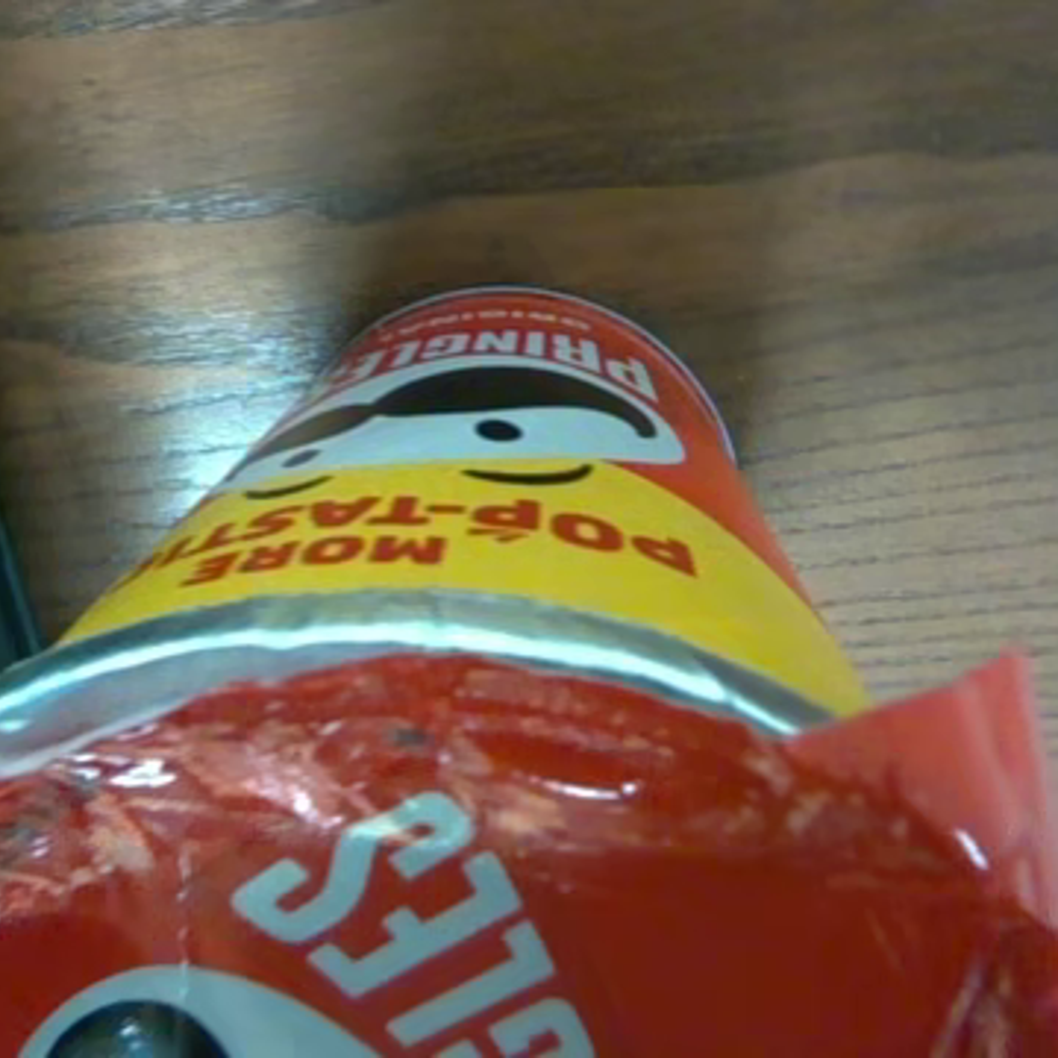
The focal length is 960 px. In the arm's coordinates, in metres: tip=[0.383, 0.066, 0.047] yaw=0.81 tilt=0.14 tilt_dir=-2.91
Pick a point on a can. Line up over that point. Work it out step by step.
Can: at (451, 671)
Spot straight below the gripper: (470, 617)
Offset right in the image ≈ 0.005 m
Offset up in the image ≈ 0.040 m (measured in the arm's xy plane; from this camera angle, the point appears below the landing spot)
Image right, in the arm's axes = (cos(yaw), sin(yaw)) = (cos(0.81), sin(0.81)) = (0.689, 0.724)
Image up, in the arm's axes = (-sin(yaw), cos(yaw)) = (-0.724, 0.689)
Move = offset right × image right + offset up × image up = 0.005 × (0.689, 0.724) + 0.040 × (-0.724, 0.689) = (-0.026, 0.031) m
New position = tip + move = (0.383, 0.066) + (-0.026, 0.031) = (0.357, 0.097) m
Distance to move = √((-0.026)² + 0.031²) = 0.040 m
Lined up before moving (within 0.02 m)? 0.040 ≥ 0.02, so no
